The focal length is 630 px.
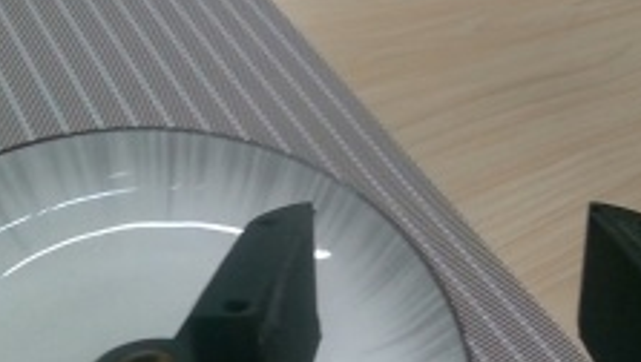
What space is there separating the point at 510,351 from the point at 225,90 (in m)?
0.171

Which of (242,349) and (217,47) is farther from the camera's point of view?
(217,47)

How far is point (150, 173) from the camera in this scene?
0.225 metres

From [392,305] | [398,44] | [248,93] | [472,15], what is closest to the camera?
[392,305]

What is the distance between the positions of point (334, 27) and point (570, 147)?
14.2 cm

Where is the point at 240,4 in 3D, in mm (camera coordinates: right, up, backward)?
(-42, 94, -345)

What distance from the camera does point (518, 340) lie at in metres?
0.229

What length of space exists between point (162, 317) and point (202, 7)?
0.615 feet

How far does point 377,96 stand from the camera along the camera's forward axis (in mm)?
314

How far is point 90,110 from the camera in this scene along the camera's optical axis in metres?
0.273

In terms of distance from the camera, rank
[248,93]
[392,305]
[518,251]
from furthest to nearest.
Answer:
[248,93] > [518,251] > [392,305]

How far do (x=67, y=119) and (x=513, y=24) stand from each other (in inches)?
10.40

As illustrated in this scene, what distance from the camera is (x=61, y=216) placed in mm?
211

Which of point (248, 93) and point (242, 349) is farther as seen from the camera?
point (248, 93)

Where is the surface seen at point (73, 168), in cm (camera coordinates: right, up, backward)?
(-8.0, 0.4, -21.6)

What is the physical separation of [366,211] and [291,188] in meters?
0.029

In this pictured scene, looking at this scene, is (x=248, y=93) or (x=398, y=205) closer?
(x=398, y=205)

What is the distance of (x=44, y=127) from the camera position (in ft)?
0.860

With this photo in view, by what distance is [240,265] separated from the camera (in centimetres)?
8.1

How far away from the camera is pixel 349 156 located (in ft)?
0.922

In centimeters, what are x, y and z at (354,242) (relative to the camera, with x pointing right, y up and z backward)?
(1.3, -2.2, -22.0)

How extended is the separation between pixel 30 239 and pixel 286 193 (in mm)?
83

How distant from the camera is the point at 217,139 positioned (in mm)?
231
